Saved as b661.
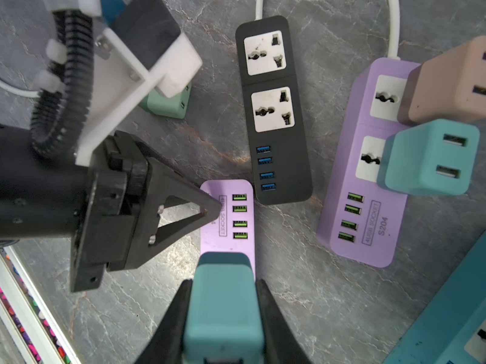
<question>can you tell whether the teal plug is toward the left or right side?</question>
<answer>right</answer>
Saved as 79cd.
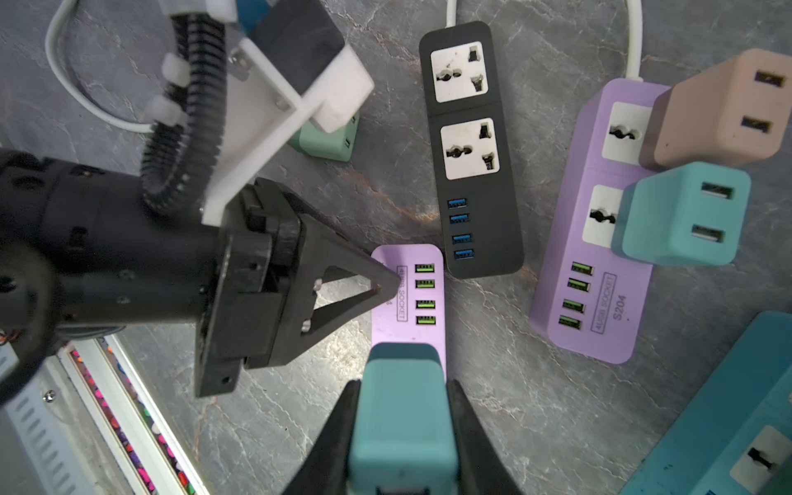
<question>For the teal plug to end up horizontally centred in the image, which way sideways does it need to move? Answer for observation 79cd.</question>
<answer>left</answer>
